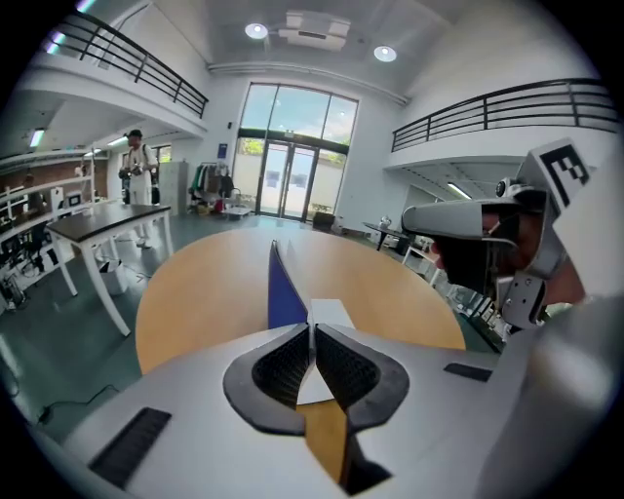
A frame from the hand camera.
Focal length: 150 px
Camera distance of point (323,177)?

It's about 12.5 feet away.

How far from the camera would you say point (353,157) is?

The depth is 11.2 feet.

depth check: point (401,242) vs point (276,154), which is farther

Point (401,242).

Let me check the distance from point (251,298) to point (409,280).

1.8 feet or so.

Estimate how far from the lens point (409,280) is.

I'd estimate 1.6 feet.

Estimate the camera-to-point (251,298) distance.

Approximately 1.0 feet.

